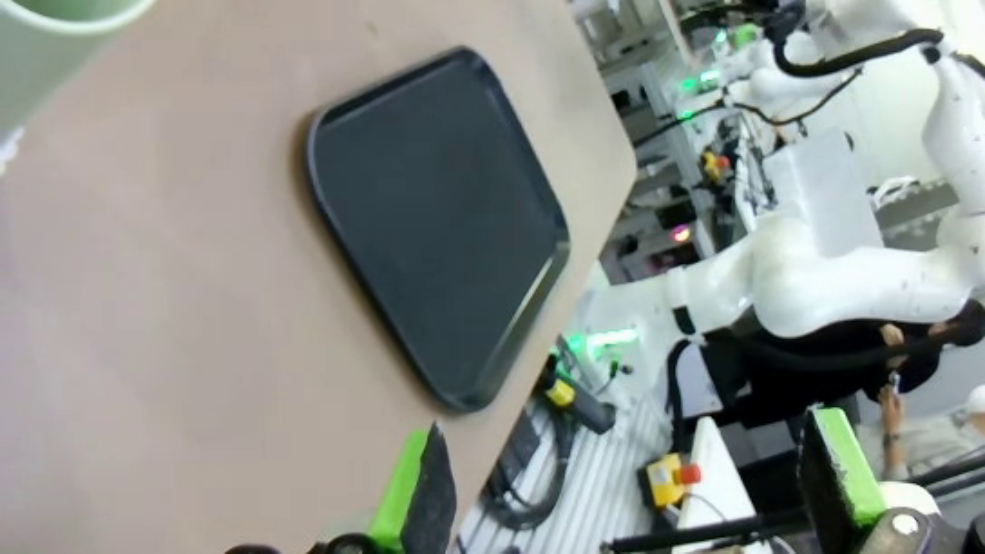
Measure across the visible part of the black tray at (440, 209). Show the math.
True size ≈ 26.3 cm
Edges: (379, 86), (515, 360)
Size in pixels = sqrt((515 - 379)^2 + (360 - 86)^2) = 306 px
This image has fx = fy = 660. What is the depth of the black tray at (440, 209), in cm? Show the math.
Depth = focal length * true size / size in pixels = 660 * 26.3 / 306 = 56.7 cm
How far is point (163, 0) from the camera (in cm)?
34.4
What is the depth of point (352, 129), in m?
0.487
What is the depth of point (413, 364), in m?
0.459
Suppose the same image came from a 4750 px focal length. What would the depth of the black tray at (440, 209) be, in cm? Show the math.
Depth = focal length * true size / size in pixels = 4750 * 26.3 / 306 = 408.3 cm
